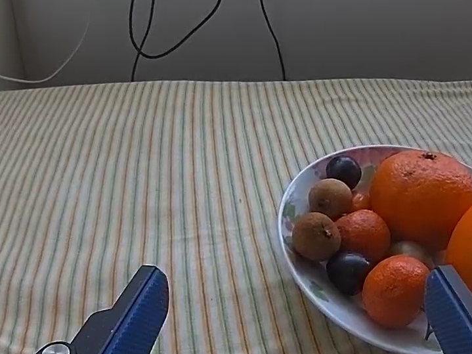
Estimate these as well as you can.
Prompt: Hit the brown fruit at (x=317, y=241) from its right side, as seen in the image: would it move toward the picture's middle?
Response: yes

Prompt: Dragging the dark fruit at (x=346, y=270) to the right in the image: away from the centre or toward the centre?
Response: away from the centre

